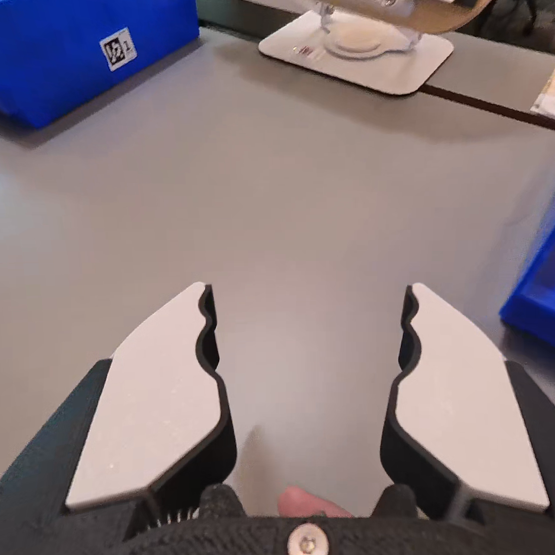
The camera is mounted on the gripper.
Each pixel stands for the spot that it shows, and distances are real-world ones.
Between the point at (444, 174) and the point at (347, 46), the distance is 10 inches.
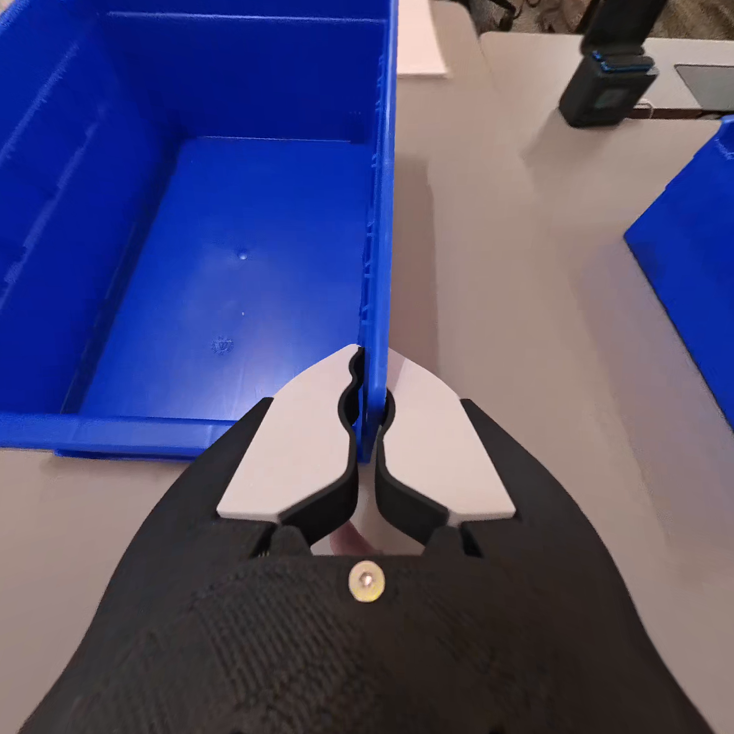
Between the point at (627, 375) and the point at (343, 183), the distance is 11 inches.
